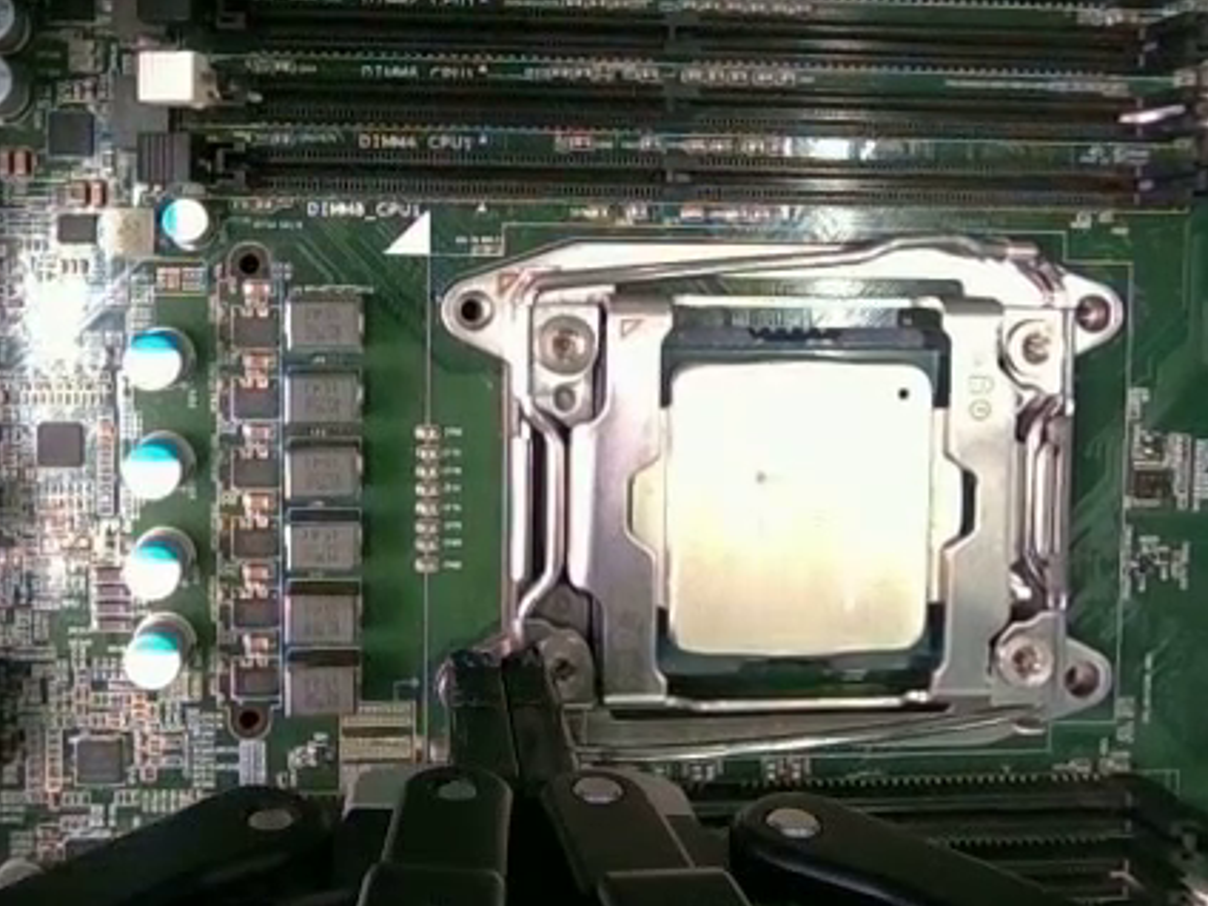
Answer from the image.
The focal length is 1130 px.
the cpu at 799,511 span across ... 39 mm
